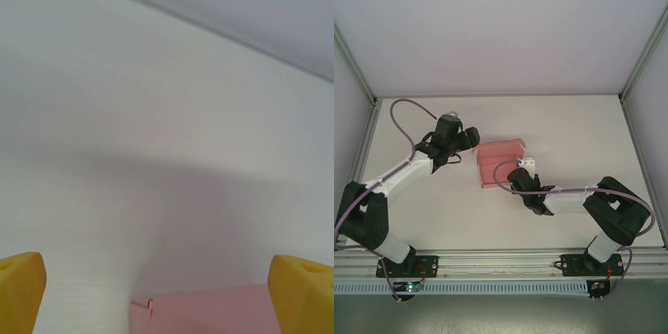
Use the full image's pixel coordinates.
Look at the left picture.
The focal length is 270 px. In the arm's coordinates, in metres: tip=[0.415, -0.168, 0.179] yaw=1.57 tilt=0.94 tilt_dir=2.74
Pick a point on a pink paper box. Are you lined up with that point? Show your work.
Pink paper box: pixel (216, 311)
Where the gripper would land if lowered vertically: (72, 272)
Gap right in the picture ≈ 0.145 m
Gap up in the picture ≈ -0.037 m
Picture right, in the arm's axes = (cos(yaw), sin(yaw)) = (cos(1.57), sin(1.57)) = (0.001, 1.000)
Picture up, in the arm's axes = (-sin(yaw), cos(yaw)) = (-1.000, 0.001)
Move = gap right * picture right + gap up * picture up = 0.145 * (0.001, 1.000) + (-0.037) * (-1.000, 0.001) = (0.037, 0.145) m
Target = tip + move = (0.415, -0.168) + (0.037, 0.145) = (0.452, -0.023) m
Distance to move = sqrt(0.037^2 + 0.145^2) = 0.150 m
Lined up (within 0.02 m)? 0.150 >= 0.02, so no
